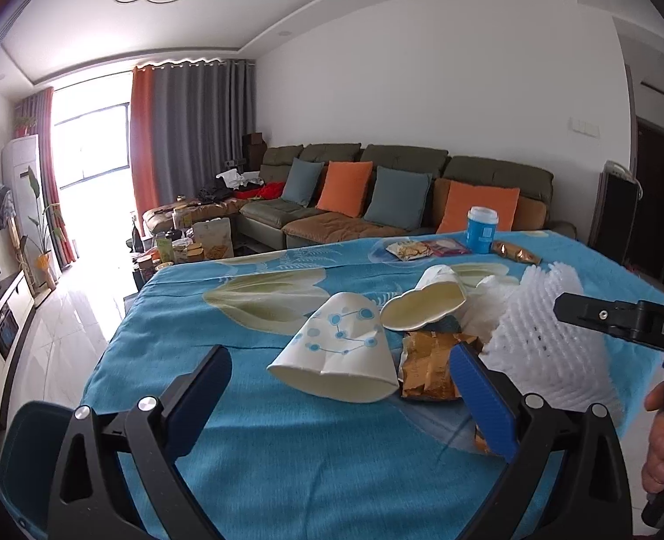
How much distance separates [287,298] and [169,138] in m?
3.697

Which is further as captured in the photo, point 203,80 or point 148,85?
point 203,80

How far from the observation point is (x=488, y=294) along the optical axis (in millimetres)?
205

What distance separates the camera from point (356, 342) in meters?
0.165

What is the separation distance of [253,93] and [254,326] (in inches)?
166.00

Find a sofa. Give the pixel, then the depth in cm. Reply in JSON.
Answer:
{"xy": [403, 191], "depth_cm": 158.0}

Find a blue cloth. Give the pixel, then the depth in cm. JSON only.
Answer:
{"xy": [292, 460], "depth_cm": 12.7}

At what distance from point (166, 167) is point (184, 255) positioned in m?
2.825

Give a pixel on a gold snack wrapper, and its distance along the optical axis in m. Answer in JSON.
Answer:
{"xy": [430, 363], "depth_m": 0.176}

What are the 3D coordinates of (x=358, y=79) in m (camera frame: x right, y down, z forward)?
(0.230, -1.766, 2.042)

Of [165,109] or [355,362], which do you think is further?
[165,109]

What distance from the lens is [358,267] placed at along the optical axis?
36.1 cm

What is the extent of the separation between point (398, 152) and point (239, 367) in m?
1.930

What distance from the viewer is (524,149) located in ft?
4.209

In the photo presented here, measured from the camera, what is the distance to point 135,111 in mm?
2288

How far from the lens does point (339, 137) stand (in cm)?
242.1

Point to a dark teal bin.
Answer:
[20, 464]

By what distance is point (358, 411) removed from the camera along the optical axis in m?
0.161

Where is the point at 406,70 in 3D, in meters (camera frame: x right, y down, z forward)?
(0.588, -1.613, 1.690)

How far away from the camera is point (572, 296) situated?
0.128 meters

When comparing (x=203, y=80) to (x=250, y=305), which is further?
(x=203, y=80)
